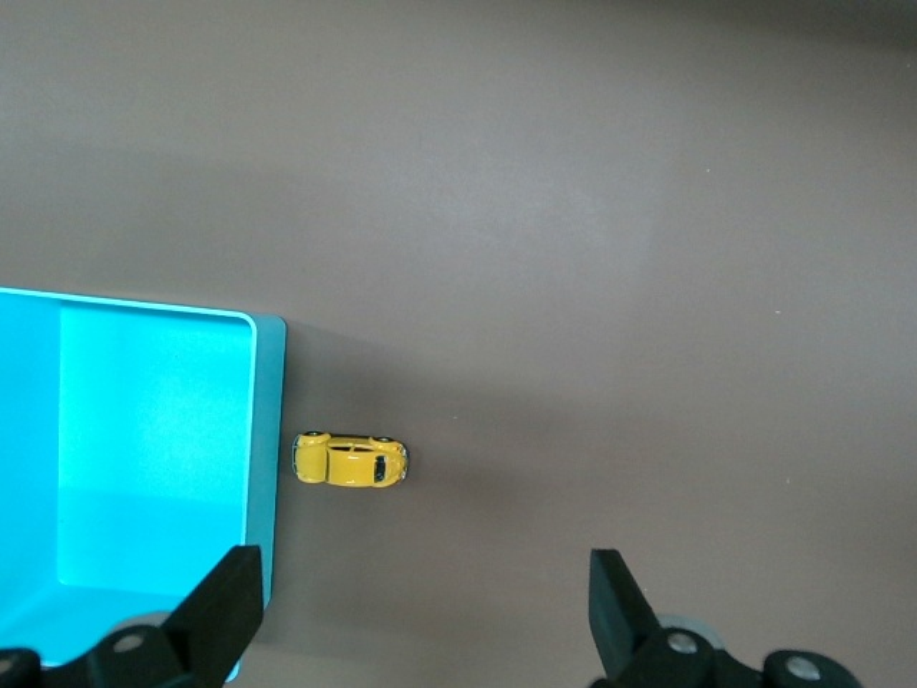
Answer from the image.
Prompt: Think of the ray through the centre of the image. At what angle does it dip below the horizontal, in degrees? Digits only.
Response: 84

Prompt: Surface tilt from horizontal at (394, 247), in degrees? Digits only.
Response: 0

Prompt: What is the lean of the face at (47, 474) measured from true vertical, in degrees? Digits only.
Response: 3

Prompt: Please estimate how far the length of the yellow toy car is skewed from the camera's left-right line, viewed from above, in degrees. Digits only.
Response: 2

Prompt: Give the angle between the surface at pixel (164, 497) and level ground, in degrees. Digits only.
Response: 1

